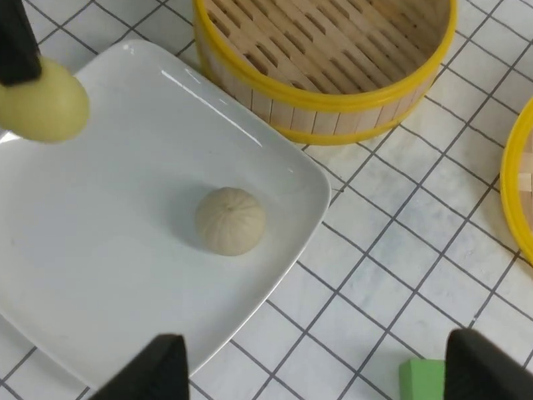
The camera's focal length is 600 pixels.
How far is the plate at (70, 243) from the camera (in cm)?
46.6
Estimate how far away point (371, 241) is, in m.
0.48
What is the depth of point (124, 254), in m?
0.46
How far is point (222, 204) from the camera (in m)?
0.44
